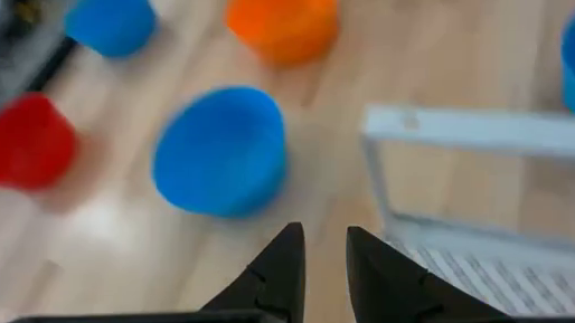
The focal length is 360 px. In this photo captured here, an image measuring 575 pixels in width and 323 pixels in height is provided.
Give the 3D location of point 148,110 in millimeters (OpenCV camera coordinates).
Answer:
(-157, -58, 415)

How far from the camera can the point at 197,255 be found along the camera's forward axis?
0.994ft

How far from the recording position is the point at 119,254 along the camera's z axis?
328 millimetres

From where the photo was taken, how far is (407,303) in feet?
0.20

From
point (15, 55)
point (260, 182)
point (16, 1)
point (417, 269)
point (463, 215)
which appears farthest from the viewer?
point (16, 1)

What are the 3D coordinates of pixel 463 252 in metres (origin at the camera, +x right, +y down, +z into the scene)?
(0.118, 0.061, 0.237)

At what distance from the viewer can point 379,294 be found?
0.07 m

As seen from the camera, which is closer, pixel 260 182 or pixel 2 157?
pixel 260 182

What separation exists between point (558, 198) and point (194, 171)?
11.26 inches

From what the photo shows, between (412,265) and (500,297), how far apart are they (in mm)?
186

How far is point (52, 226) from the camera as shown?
0.37 meters

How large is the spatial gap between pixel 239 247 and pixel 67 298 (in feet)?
0.56

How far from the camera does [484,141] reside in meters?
0.13

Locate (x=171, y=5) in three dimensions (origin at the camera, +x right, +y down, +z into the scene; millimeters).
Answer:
(-158, -214, 508)

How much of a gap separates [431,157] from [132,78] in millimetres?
361

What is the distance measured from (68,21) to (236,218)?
385 mm

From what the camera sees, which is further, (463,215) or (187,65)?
(187,65)

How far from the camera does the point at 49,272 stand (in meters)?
0.34

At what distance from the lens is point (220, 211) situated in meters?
0.29

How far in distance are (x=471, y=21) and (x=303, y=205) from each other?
9.04 inches

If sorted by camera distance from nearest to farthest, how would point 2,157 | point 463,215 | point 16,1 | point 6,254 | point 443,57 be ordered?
point 463,215
point 443,57
point 6,254
point 2,157
point 16,1

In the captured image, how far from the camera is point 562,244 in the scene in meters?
0.22
